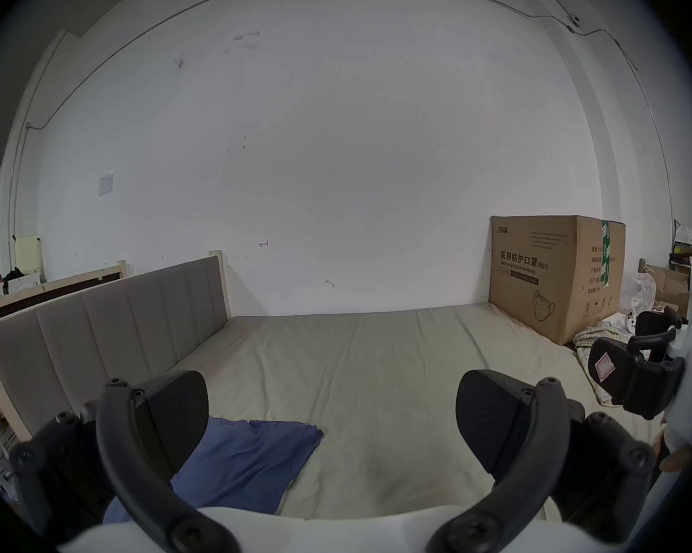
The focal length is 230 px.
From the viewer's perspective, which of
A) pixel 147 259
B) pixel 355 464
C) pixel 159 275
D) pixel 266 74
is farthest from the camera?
pixel 147 259

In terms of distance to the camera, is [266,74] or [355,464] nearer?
[355,464]

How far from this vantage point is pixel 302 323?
3.535ft

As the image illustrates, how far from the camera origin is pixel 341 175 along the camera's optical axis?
106.5 cm

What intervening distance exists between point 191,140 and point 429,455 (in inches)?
67.48

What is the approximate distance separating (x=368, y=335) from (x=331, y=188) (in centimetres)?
71.8

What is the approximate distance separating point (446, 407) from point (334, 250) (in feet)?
2.822

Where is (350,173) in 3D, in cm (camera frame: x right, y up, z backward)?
(2.7, 50.8, -106.3)

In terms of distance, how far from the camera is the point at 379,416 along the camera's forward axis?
0.481 m

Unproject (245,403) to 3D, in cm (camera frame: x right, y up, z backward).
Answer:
(-26.1, -34.5, -51.6)

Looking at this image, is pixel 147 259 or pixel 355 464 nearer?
pixel 355 464

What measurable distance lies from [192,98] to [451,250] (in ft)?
5.981

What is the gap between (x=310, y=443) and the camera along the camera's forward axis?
39.6 centimetres

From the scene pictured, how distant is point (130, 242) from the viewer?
3.604ft

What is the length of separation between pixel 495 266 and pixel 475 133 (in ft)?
2.513

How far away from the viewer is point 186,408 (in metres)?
0.062

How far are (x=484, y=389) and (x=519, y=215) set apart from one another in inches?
57.73

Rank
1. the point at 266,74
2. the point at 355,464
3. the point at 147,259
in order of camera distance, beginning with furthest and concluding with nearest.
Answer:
the point at 147,259, the point at 266,74, the point at 355,464

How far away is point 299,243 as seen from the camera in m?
1.130

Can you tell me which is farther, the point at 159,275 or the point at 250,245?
the point at 250,245

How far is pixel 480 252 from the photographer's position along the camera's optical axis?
1153 mm

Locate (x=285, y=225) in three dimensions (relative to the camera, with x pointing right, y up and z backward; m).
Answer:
(-0.302, 0.257, -1.111)

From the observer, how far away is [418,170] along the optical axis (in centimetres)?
106.2
